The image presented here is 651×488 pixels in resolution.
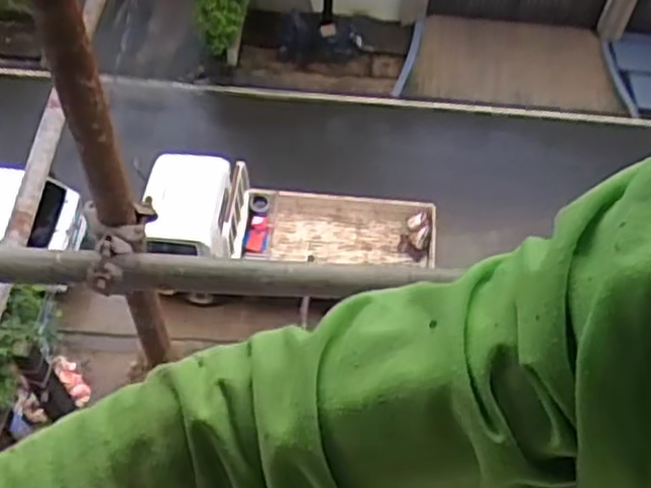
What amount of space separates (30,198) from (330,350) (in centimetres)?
141.2

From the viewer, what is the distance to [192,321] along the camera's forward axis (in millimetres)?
1168

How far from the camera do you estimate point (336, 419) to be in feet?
0.86

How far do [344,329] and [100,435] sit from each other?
0.337ft

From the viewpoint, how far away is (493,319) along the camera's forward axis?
0.829 feet

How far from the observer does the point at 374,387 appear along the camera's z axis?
258 mm

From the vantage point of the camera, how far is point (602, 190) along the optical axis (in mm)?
258

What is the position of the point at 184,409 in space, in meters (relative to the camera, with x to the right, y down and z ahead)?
(-0.054, 0.064, 0.284)

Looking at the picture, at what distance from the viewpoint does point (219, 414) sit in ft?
0.93

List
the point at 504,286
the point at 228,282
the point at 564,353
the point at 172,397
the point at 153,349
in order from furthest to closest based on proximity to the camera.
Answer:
the point at 153,349 > the point at 228,282 > the point at 172,397 > the point at 504,286 > the point at 564,353

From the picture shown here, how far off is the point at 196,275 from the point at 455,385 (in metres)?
0.74

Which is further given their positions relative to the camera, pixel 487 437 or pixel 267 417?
pixel 267 417

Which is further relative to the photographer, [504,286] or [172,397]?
[172,397]

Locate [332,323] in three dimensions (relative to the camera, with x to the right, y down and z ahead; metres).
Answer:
(0.003, 0.031, 0.290)

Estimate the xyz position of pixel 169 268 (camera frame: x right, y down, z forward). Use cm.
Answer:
(-20.1, 3.2, 95.5)

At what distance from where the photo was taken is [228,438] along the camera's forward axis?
0.928 ft

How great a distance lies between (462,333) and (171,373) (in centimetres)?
12.0

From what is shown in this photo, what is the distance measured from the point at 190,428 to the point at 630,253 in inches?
6.65

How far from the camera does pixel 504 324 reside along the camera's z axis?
9.77 inches

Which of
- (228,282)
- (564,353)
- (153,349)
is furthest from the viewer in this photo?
(153,349)

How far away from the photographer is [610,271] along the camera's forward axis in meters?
0.22

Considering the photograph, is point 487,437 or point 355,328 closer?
point 487,437
